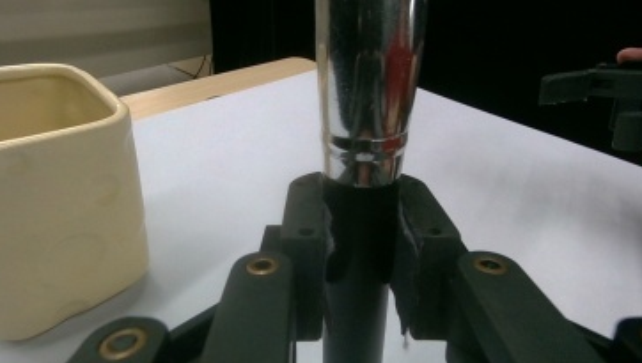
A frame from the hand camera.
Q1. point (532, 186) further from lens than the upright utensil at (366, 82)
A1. yes

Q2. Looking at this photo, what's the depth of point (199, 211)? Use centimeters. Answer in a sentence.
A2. Point (199, 211) has a depth from the camera of 28.8 cm.

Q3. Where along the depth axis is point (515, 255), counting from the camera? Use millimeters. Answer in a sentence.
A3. The depth of point (515, 255) is 300 mm.

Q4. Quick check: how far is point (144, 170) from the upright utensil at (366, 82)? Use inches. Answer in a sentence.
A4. The distance from point (144, 170) to the upright utensil at (366, 82) is 11.7 in.

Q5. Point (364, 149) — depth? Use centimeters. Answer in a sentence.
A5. Point (364, 149) is at a depth of 6.7 cm.

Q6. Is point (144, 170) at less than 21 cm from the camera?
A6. no

